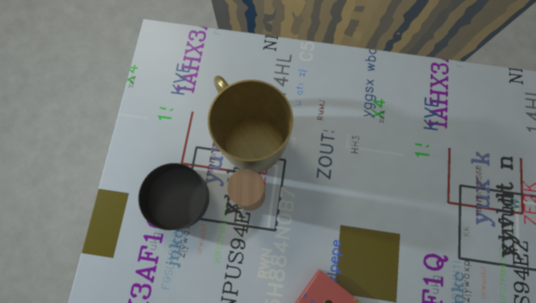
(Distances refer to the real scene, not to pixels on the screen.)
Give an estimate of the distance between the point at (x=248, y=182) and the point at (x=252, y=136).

Approximately 4.2 inches

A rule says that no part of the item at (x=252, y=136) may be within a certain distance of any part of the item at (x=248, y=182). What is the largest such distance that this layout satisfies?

Approximately 0.2 inches

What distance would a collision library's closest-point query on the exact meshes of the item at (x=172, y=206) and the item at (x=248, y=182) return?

Approximately 1.2 inches

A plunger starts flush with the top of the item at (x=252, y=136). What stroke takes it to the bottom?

Approximately 3.7 inches

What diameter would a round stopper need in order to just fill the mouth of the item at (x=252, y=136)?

Approximately 3.2 inches

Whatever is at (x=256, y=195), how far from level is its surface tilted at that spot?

Approximately 1 deg

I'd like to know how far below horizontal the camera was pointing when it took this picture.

Approximately 77 deg

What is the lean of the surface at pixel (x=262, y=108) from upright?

Approximately 4 deg

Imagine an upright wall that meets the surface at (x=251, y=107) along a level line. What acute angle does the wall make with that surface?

Approximately 4 deg

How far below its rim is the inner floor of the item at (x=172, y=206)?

Approximately 1.1 inches

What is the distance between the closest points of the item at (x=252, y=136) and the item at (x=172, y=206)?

Approximately 1.5 inches

